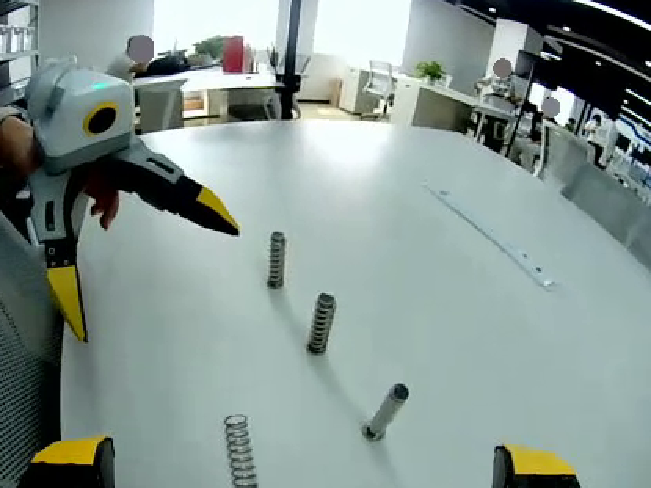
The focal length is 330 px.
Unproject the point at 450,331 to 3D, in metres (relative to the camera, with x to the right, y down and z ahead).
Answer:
(0.128, 0.084, 0.310)

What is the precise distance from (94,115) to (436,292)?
36.1cm

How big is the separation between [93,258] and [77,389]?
0.582ft

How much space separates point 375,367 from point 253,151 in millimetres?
511

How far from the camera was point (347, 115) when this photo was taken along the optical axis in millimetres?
4272

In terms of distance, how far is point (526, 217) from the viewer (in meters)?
0.615

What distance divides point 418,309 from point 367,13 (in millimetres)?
4890

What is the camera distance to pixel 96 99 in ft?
0.544

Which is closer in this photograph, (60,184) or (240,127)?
(60,184)

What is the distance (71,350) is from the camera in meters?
0.214

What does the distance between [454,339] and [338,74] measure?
4.722 meters

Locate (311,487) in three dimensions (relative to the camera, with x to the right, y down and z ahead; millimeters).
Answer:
(-6, 154, 172)

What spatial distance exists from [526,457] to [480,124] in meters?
3.947

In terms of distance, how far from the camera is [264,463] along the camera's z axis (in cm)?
18.1

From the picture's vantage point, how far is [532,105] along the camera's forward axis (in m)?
3.039

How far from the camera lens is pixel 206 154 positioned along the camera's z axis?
60.2cm

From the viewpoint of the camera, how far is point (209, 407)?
20.7 cm

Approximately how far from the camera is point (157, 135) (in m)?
0.695

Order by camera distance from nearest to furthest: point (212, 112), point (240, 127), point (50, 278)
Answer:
point (50, 278), point (240, 127), point (212, 112)

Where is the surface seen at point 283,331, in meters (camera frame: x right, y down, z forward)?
(-0.036, 0.076, 0.279)

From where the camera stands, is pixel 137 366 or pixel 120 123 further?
pixel 137 366

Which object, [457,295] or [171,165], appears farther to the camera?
[457,295]

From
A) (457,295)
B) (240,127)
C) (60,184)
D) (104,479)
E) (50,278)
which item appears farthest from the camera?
(240,127)
